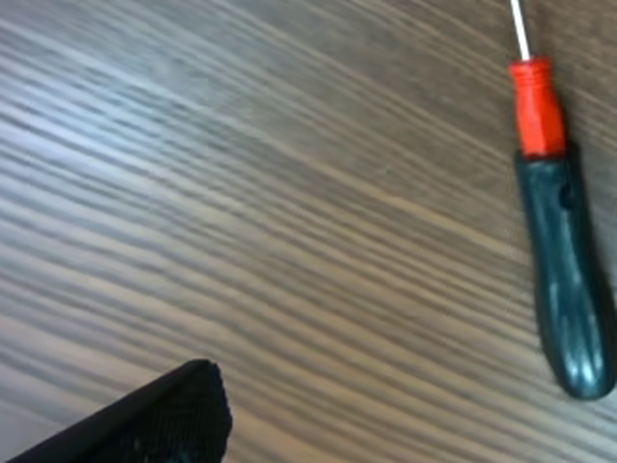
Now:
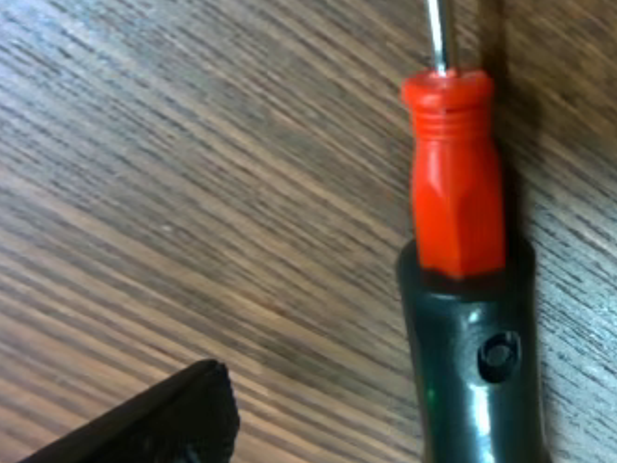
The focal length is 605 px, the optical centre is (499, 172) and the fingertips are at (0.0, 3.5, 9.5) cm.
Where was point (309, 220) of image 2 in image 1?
[459, 154]
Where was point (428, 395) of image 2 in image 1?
[533, 222]
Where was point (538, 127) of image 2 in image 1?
[576, 84]
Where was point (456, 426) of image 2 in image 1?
[550, 236]
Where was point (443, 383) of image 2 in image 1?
[540, 210]
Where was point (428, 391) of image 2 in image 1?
[532, 219]
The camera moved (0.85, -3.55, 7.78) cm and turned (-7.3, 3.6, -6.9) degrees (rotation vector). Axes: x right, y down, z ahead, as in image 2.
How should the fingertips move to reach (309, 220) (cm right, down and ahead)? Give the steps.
Same point in image 1: (459, 154)
Lens distortion: small
Corrected for the turn = (459, 154) rotated by (7.3, -3.6, 6.9) degrees = (427, 69)
Disparity in y = 69 − 220 = -151 px
Pixels from centre = 69 − 172 = -103 px
Depth = (focal length × move down − pixels from centre × move ahead) / disparity = (605 × (-3.55) − (-103) × 7.78) / (-151) = (-2147.75 − (-801.34)) / (-151) = -1346.41 / (-151) = 8.9 cm
Right of the camera = (x − centre x) × depth / focal length = (309 − 499) × 8.9 / 605 = -2.8 cm
Down from the camera = (y − centre y) × depth / focal length = (220 − 172) × 8.9 / 605 = 0.7 cm
Offset = (right, down, depth) − fingertips = (-2.8, 0.7, 8.9) − (0.0, 3.5, 9.5) = (-2.8, -2.8, -0.6) cm
Is that point where the fingertips would close? no
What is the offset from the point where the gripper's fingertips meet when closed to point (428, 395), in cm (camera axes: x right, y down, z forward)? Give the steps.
Same point in image 1: (533, 222)
Lens distortion: small
Corrected for the turn = (533, 222) rotated by (7.3, -3.6, 6.9) degrees = (493, 146)
Disparity in y = 146 − 395 = -249 px
Pixels from centre = 146 − 172 = -26 px
Depth = (focal length × move down − pixels from centre × move ahead) / disparity = (605 × (-3.55) − (-26) × 7.78) / (-249) = (-2147.75 − (-202.28)) / (-249) = -1945.47 / (-249) = 7.8 cm
Right of the camera = (x − centre x) × depth / focal length = (428 − 499) × 7.8 / 605 = -0.9 cm
Down from the camera = (y − centre y) × depth / focal length = (395 − 172) × 7.8 / 605 = 2.9 cm
Offset = (right, down, depth) − fingertips = (-0.9, 2.9, 7.8) − (0.0, 3.5, 9.5) = (-0.9, -0.6, -1.7) cm
Is that point where the fingertips would close? maybe
